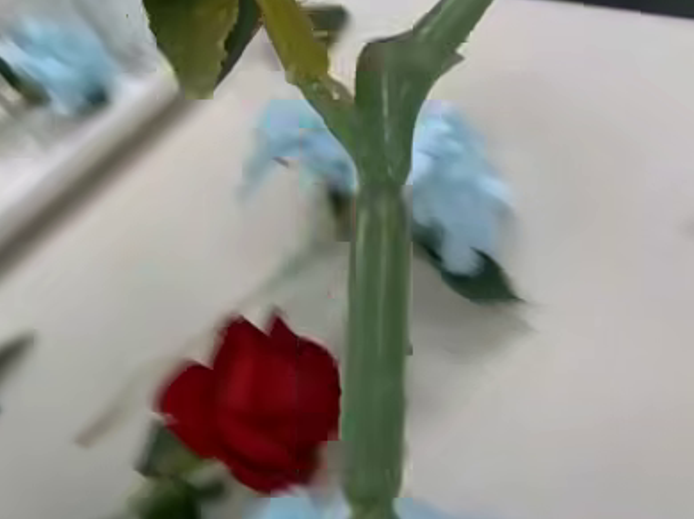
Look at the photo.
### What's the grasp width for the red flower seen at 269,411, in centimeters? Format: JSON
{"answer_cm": 6.9}

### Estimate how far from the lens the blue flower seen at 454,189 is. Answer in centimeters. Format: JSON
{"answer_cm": 37.5}

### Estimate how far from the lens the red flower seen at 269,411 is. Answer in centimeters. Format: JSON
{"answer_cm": 32.8}

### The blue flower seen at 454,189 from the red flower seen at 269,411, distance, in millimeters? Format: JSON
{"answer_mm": 152}

